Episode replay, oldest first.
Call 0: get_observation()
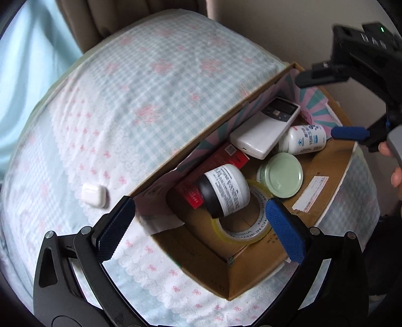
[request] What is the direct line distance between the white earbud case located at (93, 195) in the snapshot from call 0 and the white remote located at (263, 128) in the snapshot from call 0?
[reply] 298 millimetres.
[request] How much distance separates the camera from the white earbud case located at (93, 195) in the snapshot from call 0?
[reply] 220 millimetres.
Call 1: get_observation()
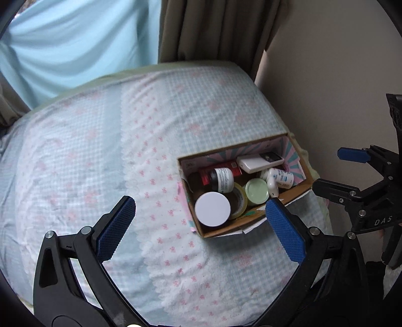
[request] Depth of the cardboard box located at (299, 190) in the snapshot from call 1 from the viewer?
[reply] 328 millimetres.
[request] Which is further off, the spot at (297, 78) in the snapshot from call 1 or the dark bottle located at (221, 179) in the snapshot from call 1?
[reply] The spot at (297, 78) in the snapshot from call 1.
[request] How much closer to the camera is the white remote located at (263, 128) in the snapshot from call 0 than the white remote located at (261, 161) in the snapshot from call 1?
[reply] 179 millimetres.
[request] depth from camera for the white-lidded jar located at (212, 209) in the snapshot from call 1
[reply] 277 millimetres.
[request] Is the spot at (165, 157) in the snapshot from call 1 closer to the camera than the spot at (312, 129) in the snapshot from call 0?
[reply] No.
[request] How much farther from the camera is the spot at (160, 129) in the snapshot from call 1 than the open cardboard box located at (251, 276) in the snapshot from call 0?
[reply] 321 millimetres.
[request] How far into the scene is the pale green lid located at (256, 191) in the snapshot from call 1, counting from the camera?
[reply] 356 millimetres.
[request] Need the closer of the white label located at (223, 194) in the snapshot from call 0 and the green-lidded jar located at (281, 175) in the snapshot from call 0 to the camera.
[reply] The white label.
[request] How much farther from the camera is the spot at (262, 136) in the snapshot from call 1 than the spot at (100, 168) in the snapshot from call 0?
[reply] 234 millimetres.
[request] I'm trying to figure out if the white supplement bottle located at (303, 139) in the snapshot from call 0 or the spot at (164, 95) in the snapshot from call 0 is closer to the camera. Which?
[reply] The white supplement bottle located at (303, 139) in the snapshot from call 0.
